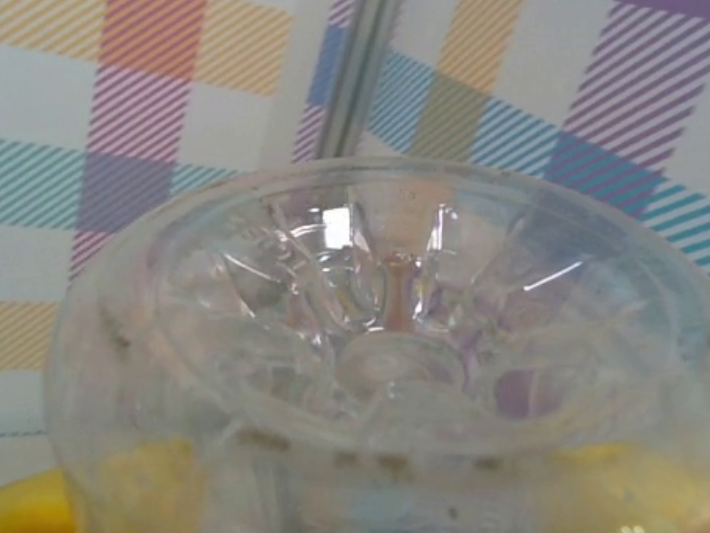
| lens-to-pixel (311, 55) distance (centimeters) | 64.0 |
| measured distance pixel (528, 105) to pixel (325, 71) (centimeters) | 27.4 |
| viewer distance to pixel (118, 224) (centimeters) | 64.5 |
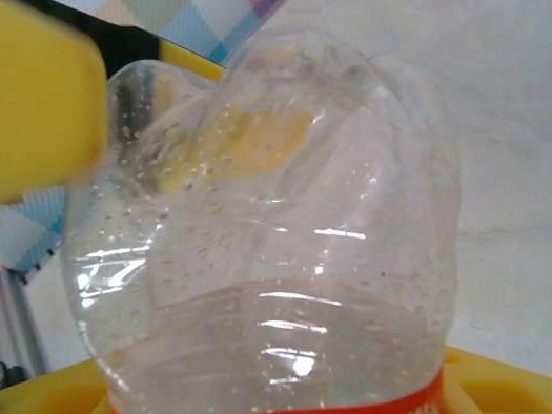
| lens-to-pixel (463, 90) distance (centimeters) | 40.9 |
| measured distance pixel (445, 389) to pixel (517, 386) (centimeters) | 1.3 |
| viewer distance to pixel (445, 389) (centimeters) | 6.7 |
